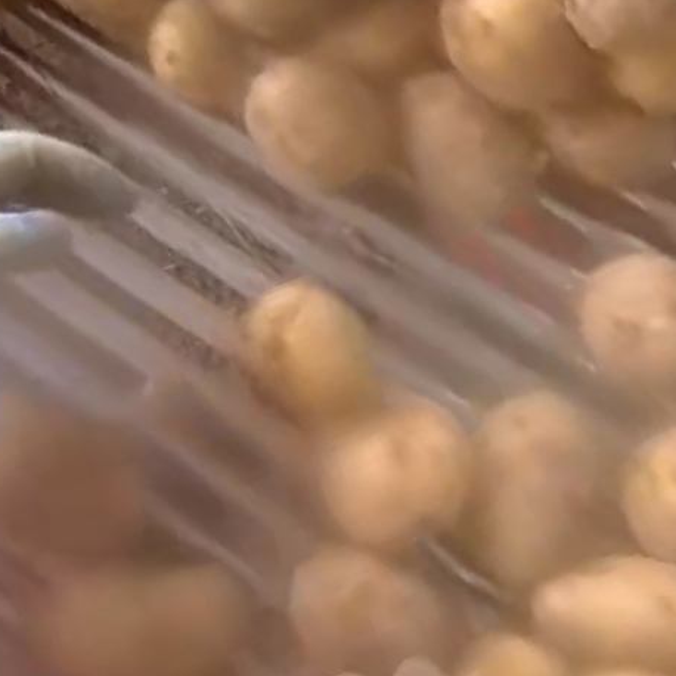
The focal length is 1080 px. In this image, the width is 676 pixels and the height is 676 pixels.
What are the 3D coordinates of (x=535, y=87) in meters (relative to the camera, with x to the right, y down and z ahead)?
(0.092, -0.119, 0.517)

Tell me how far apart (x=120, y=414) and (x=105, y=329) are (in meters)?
0.04

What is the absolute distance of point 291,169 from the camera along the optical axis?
53.9 cm

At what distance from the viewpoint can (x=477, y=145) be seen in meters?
0.54

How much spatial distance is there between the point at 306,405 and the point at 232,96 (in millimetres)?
172

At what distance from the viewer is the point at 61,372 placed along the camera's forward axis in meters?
0.51

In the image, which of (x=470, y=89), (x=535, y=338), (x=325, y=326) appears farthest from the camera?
(x=535, y=338)

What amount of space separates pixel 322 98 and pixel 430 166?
0.07 metres

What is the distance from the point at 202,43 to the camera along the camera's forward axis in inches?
20.93

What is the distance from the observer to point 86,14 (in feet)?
1.77

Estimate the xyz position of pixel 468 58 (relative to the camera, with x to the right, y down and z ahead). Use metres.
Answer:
(0.061, -0.131, 0.508)

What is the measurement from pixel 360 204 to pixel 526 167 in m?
0.08

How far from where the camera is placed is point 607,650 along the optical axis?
50.7 cm

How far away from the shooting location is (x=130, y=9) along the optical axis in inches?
20.97

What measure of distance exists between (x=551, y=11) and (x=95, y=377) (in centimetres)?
27.1

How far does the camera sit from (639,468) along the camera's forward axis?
20.41 inches

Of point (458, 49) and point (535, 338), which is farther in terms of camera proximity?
point (535, 338)

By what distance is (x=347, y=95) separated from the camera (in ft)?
1.71

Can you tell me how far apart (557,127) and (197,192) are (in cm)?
18.2

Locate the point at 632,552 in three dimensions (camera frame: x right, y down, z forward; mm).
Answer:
(129, 94, 518)

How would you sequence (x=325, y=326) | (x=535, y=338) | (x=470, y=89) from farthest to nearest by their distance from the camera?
1. (x=535, y=338)
2. (x=470, y=89)
3. (x=325, y=326)
